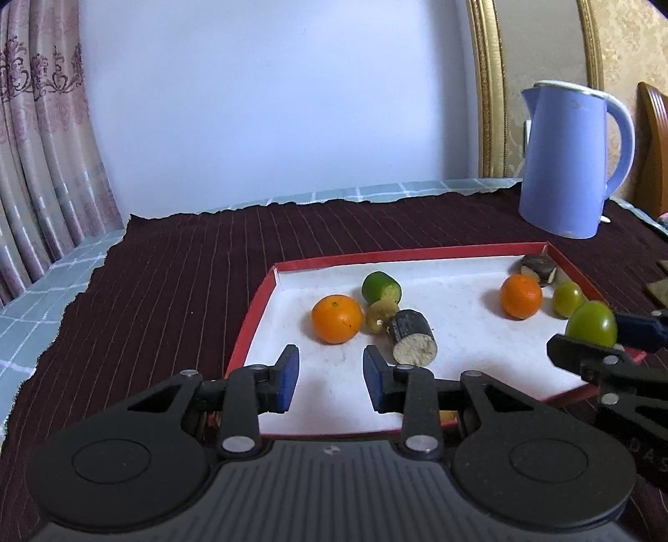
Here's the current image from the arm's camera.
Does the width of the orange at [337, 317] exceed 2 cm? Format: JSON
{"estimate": true}
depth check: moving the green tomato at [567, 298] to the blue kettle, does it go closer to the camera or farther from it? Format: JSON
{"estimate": "farther"}
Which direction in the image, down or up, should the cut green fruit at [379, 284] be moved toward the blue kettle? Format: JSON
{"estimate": "up"}
